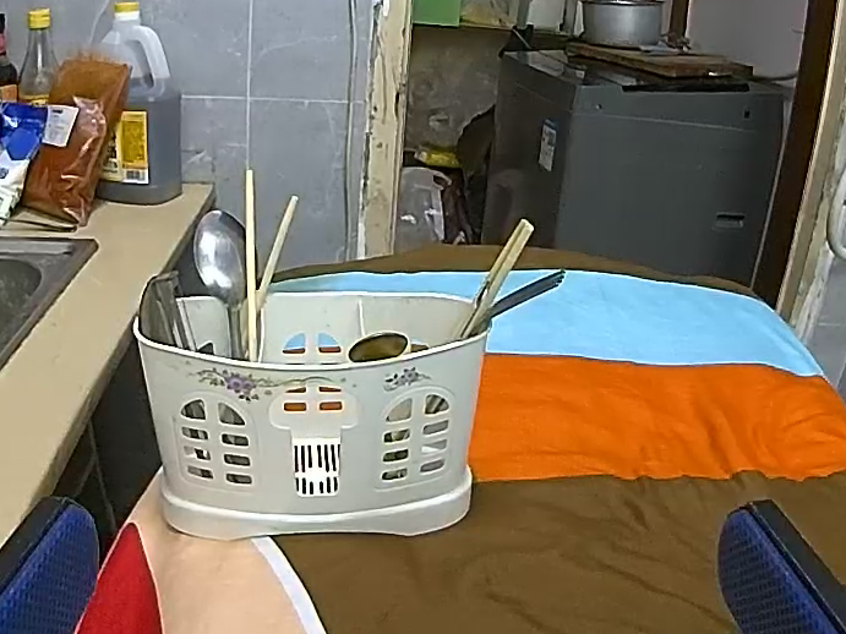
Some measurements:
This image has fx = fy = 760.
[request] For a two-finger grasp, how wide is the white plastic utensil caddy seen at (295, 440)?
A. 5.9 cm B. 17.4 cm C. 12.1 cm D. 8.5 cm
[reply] B
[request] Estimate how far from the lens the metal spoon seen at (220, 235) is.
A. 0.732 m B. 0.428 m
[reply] B
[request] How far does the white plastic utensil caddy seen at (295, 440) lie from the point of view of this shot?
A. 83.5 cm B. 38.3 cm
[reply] B
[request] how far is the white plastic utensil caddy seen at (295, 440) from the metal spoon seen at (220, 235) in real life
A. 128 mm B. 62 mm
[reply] A
